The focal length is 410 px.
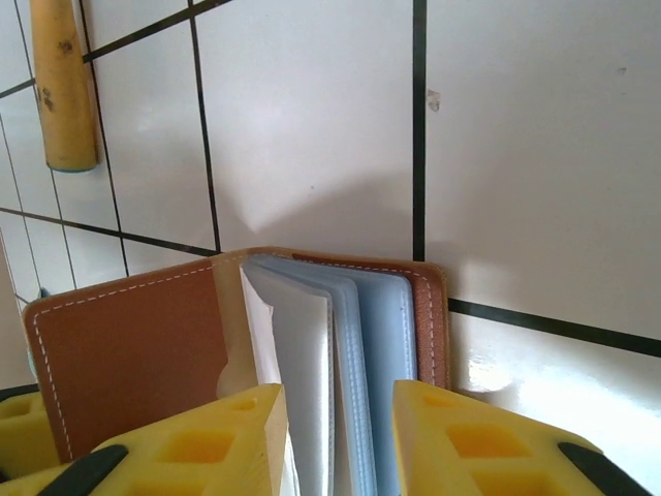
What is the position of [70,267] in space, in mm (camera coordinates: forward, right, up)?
(319, -205, -12)

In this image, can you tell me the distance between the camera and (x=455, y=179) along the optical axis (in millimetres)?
107

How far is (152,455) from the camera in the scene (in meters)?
0.062

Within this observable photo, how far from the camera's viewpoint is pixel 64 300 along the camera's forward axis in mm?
119

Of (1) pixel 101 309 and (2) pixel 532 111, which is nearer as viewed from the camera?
(2) pixel 532 111

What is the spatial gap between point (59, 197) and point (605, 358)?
34.3 centimetres

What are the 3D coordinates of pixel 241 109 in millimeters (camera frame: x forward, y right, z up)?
(154, -34, 54)

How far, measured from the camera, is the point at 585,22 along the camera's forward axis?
0.083 m

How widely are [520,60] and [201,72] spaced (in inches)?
4.85

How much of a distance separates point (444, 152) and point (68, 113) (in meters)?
0.209

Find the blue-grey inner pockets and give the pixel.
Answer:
[362, 342]

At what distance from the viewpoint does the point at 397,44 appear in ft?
0.359

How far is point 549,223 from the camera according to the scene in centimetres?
9.5

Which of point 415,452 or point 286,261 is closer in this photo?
point 415,452

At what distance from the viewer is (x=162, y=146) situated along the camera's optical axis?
19.5cm

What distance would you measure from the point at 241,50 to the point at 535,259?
0.399 feet

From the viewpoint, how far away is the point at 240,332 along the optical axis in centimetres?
15.0
